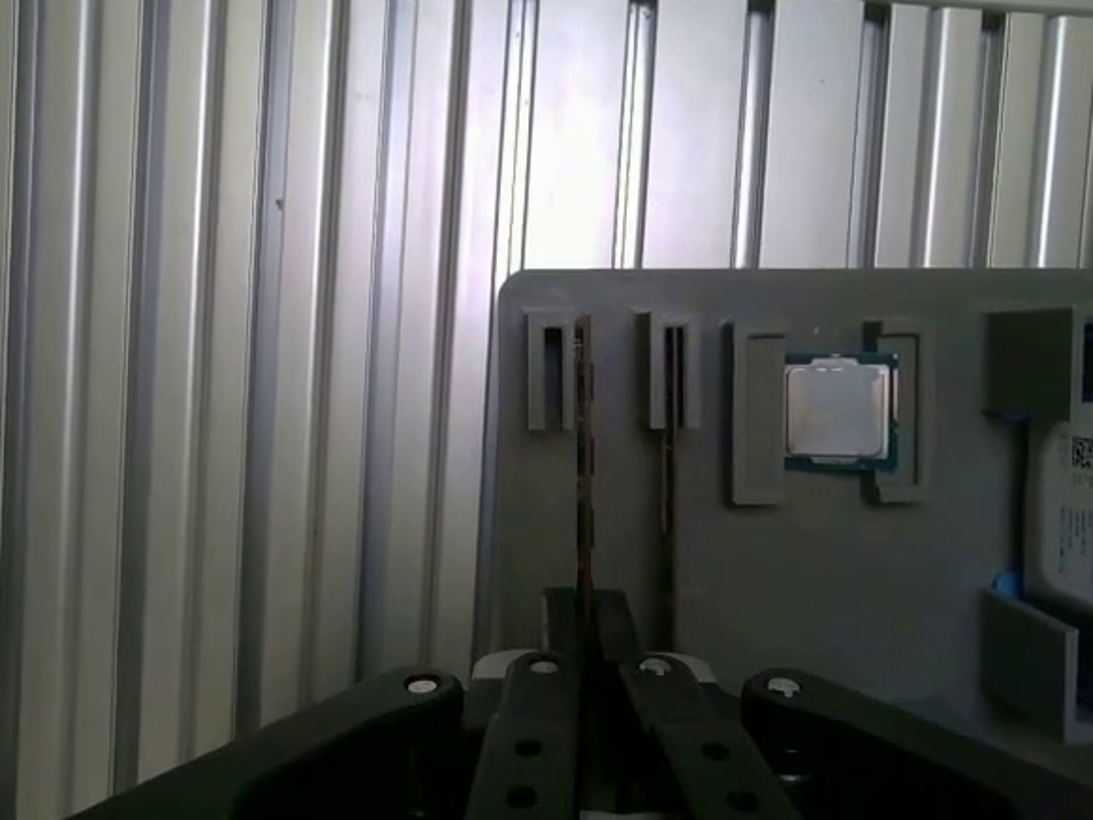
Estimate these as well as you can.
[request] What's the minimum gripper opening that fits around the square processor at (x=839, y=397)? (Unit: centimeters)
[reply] Somewhere near 3.3 cm.
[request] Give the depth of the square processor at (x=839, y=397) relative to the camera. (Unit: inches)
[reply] 9.1 in.
